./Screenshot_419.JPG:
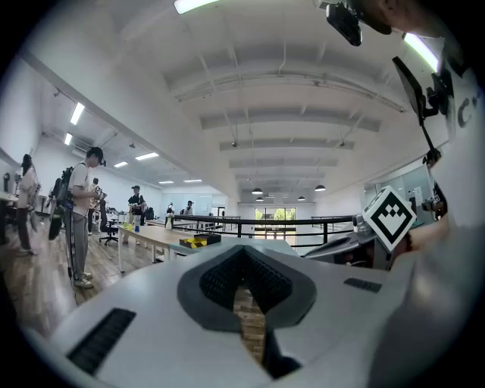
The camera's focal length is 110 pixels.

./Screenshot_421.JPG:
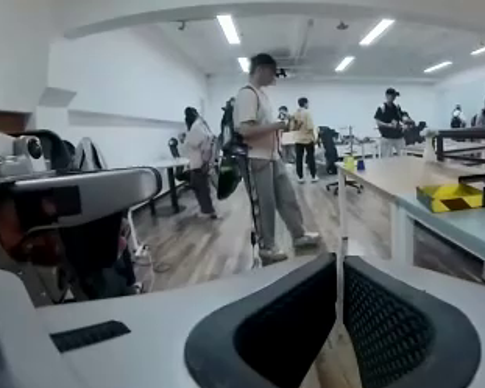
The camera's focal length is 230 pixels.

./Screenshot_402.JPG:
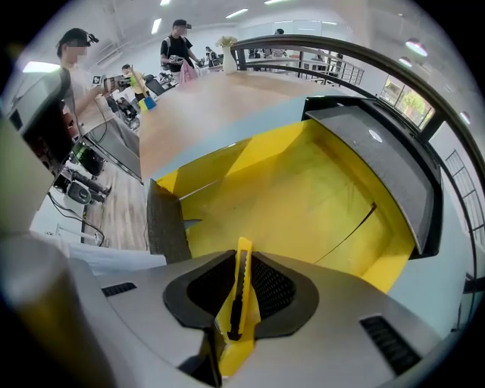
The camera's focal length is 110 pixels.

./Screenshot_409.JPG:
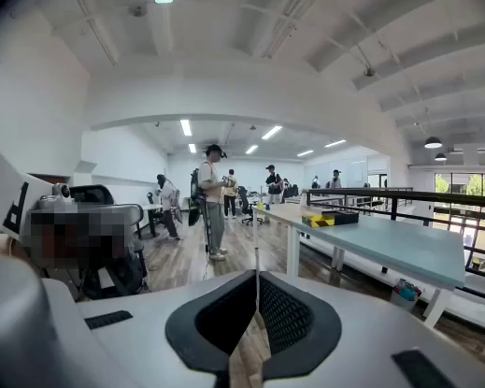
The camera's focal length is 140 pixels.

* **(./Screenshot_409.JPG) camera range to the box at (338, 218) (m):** 0.91
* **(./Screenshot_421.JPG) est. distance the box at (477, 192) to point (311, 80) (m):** 5.15
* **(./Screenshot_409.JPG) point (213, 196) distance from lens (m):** 2.06
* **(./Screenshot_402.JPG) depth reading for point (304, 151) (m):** 0.15
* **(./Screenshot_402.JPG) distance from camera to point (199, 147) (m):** 0.20
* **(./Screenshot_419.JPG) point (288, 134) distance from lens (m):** 3.56
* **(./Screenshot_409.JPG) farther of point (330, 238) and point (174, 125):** point (174, 125)
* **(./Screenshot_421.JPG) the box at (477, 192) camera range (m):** 0.56
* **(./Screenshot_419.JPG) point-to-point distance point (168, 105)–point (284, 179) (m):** 6.18
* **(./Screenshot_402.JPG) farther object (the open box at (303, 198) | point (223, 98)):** point (223, 98)
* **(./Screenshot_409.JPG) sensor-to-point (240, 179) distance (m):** 5.84
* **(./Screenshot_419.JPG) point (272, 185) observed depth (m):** 6.42
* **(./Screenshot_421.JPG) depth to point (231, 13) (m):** 1.71
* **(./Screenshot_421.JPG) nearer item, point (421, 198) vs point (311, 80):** point (421, 198)
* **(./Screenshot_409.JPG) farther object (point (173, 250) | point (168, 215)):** point (168, 215)
